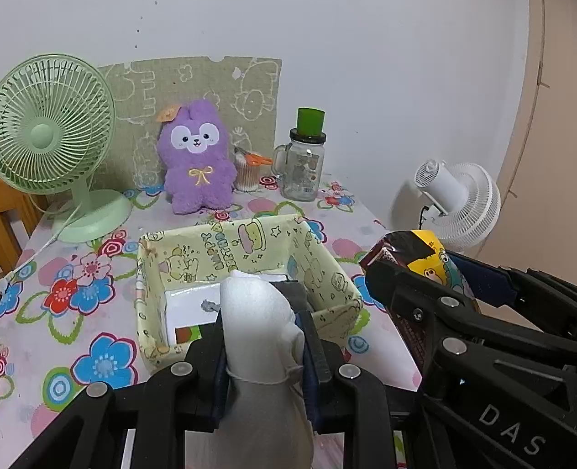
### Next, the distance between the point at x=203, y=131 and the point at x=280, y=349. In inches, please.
Around 19 inches.

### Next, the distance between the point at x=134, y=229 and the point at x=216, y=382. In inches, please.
Around 18 inches.

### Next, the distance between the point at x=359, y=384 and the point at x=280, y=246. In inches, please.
Around 12 inches.

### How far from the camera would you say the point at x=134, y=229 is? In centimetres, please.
The camera is 44 centimetres from the point at x=134, y=229.

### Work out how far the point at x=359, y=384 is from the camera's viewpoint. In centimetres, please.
Close to 7 centimetres.

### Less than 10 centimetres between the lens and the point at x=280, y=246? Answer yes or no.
no

